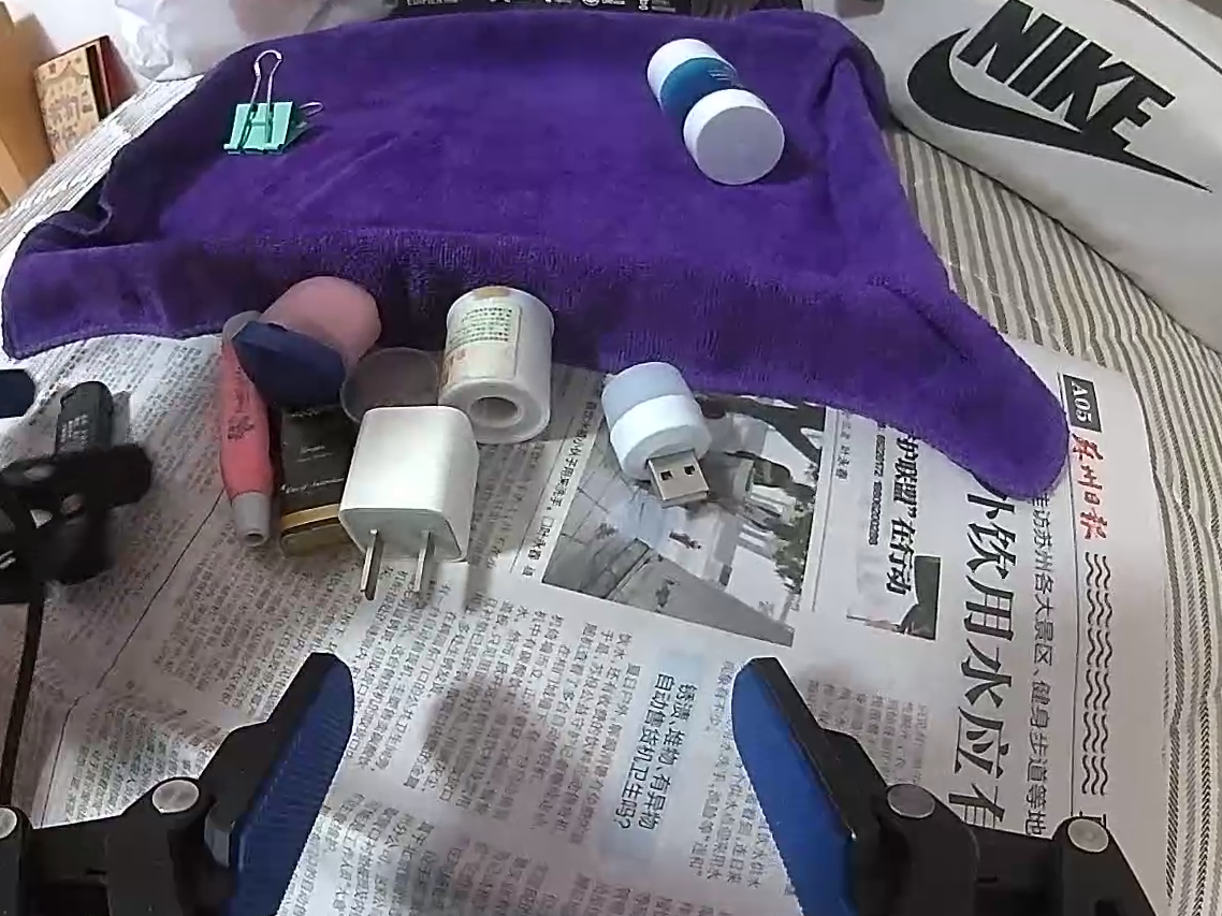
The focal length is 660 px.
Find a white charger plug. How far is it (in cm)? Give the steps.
Pixel: (408, 497)
Edges: (343, 495), (472, 510)
Span in pixels = sqrt((472 - 343)**2 + (510 - 495)**2) = 130 px
True span ~ 2.9 cm
Distance from the camera = focal length * true span / span in pixels = 660 * 2.9 / 130 = 14.7 cm
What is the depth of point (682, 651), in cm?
14.2
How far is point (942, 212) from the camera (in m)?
0.22
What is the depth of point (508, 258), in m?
0.16
